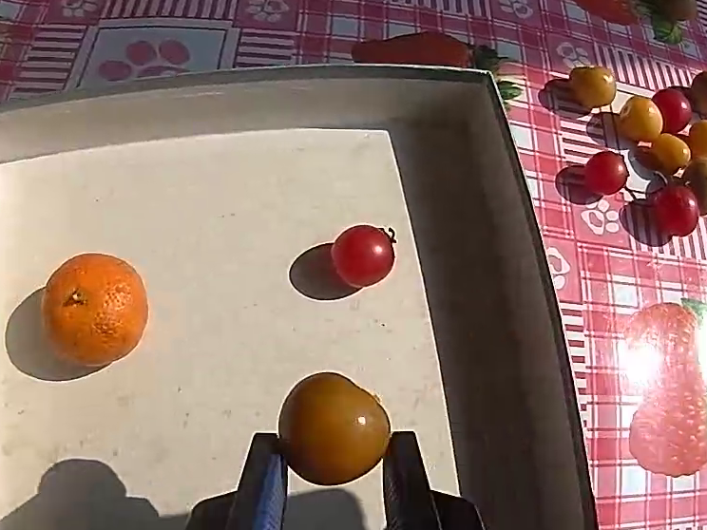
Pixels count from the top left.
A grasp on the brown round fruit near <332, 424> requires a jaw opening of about 2.2 centimetres.
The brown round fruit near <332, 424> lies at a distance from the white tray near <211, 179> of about 14.2 centimetres.
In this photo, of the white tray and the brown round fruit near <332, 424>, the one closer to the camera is the brown round fruit.
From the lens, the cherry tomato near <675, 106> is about 24.6 centimetres away.
